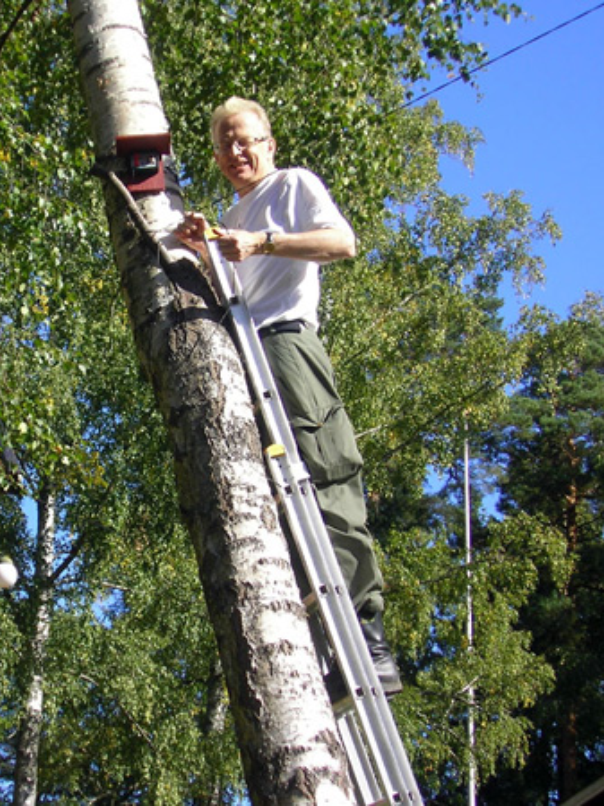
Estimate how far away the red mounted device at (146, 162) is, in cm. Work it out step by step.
Opposite edges: (143, 134), (143, 193)
Real size ≈ 16.2 cm
Apparent size = 193 - 134 = 59 px
Focal length ≈ 1360 px
Distance from the camera = focal length × real size / apparent size = 1360 × 16.2 / 59 = 373.4 cm
